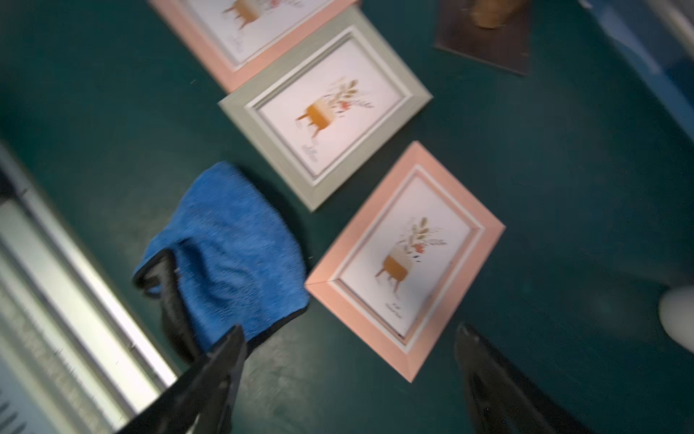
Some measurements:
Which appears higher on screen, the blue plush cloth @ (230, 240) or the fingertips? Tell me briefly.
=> The blue plush cloth @ (230, 240) is higher in the picture.
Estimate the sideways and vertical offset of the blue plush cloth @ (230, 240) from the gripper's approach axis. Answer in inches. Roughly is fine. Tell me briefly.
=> You'd move 4 inches to the left and 1 inch down.
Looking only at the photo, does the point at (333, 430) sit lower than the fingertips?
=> Yes.
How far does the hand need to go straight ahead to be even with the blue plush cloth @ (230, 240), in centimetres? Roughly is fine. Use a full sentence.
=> Along the tool axis, the blue plush cloth @ (230, 240) sits beyond the tool tip by 12 centimetres.
